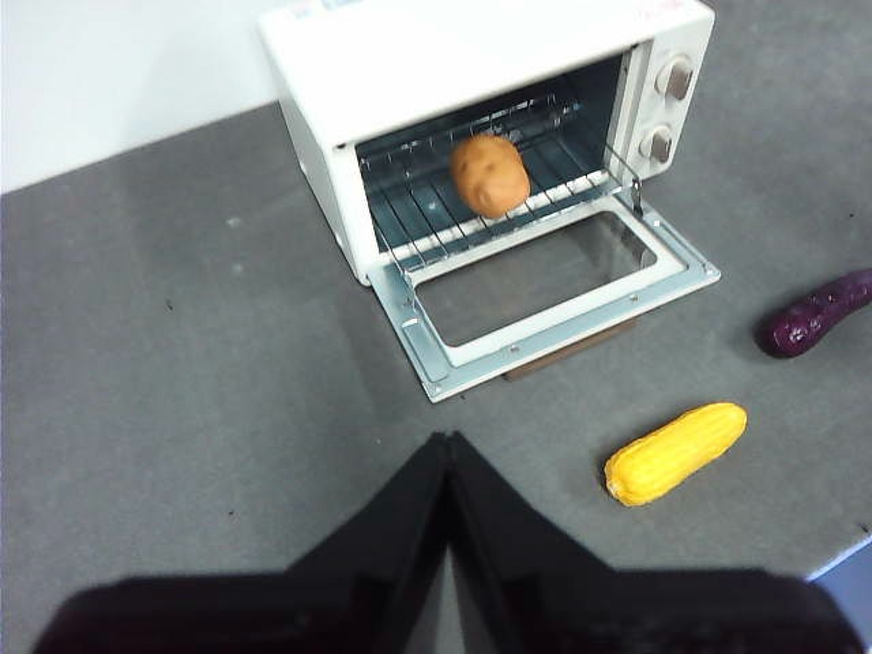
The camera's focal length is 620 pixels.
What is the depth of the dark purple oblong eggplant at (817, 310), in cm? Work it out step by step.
Real size ~ 3.4 cm
Endpoints: (809, 295), (829, 329)
Apparent size = sqrt((829 - 809)**2 + (329 - 295)**2) = 39 px
Depth = focal length * real size / apparent size = 620 * 3.4 / 39 = 54.1 cm
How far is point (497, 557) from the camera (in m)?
0.081
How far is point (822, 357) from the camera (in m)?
0.558
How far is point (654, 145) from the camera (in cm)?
61.7
